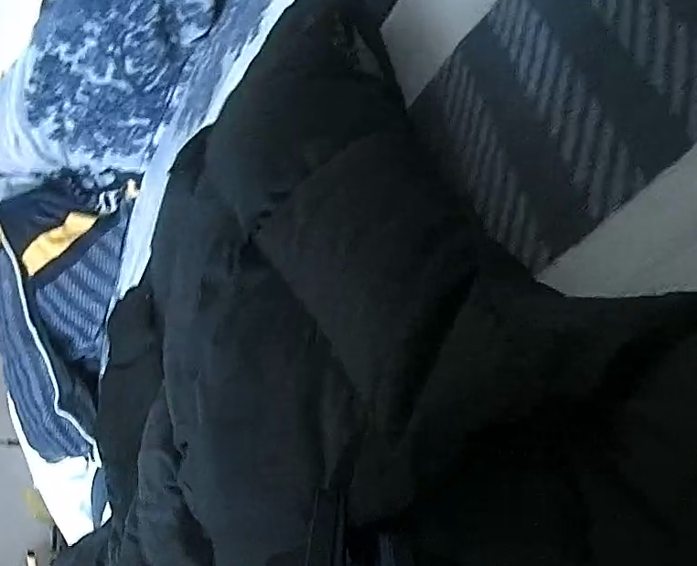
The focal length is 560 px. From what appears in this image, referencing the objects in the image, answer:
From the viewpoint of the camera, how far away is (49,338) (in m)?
0.821

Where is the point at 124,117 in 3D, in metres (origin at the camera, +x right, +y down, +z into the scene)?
(-0.261, -0.202, 0.609)

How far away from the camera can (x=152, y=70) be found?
1.817ft

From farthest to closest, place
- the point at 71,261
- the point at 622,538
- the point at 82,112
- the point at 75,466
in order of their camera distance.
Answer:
1. the point at 75,466
2. the point at 71,261
3. the point at 82,112
4. the point at 622,538

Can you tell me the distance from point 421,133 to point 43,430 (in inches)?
36.09

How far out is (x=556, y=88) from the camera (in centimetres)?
14.8

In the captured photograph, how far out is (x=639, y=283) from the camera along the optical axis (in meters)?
0.119

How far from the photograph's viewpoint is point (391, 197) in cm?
14.7

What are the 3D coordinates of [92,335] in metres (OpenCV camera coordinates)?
(-0.411, 0.075, 0.837)

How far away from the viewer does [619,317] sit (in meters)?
0.102

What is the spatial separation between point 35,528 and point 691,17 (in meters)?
2.470

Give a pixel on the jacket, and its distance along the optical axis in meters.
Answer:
[304,299], 0.150 meters

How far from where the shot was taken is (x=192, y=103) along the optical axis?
1.714 feet

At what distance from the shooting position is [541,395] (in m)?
0.104

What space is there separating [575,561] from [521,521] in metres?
0.014

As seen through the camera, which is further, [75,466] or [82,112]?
[75,466]

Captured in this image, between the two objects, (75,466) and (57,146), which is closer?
(57,146)

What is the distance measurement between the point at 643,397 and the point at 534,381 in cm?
2.3
